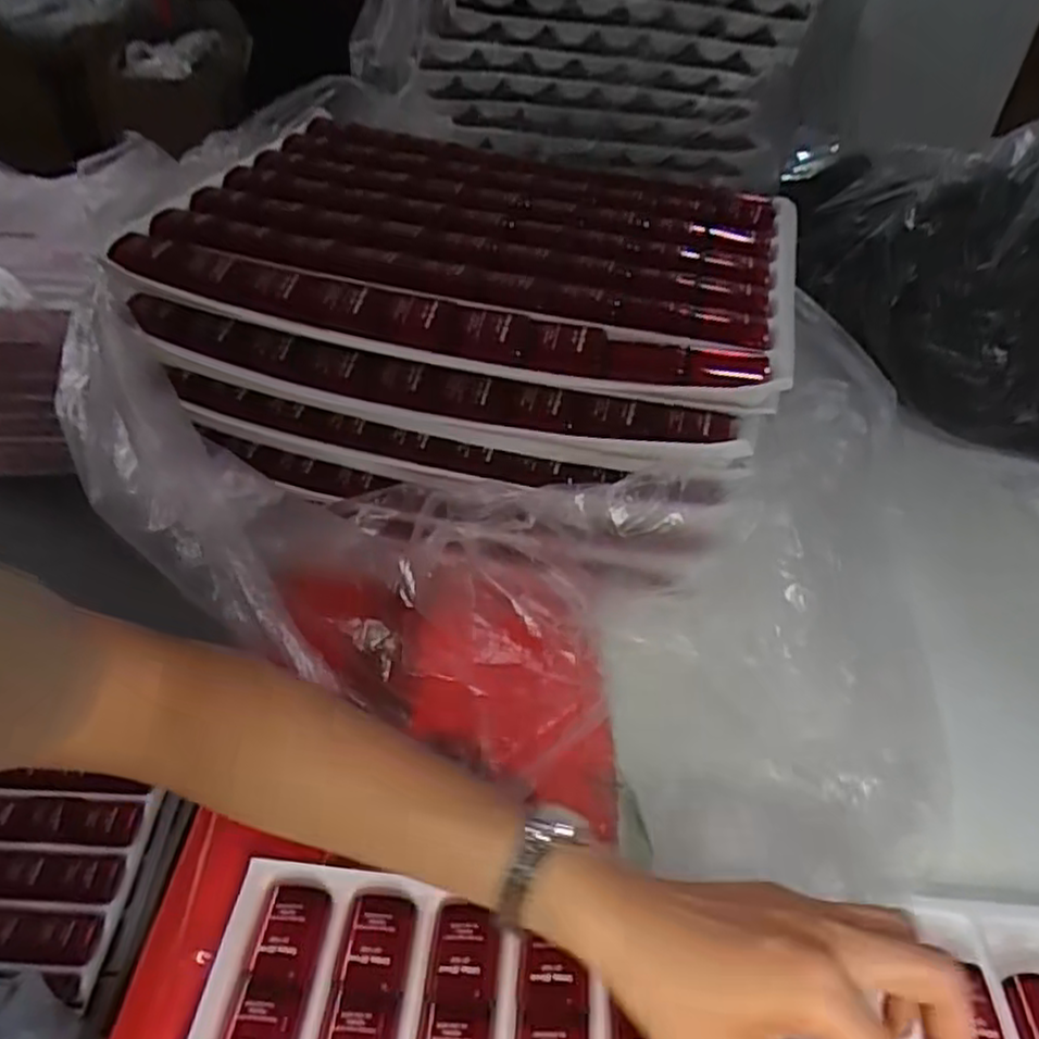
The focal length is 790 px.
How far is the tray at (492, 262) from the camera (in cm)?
50.9
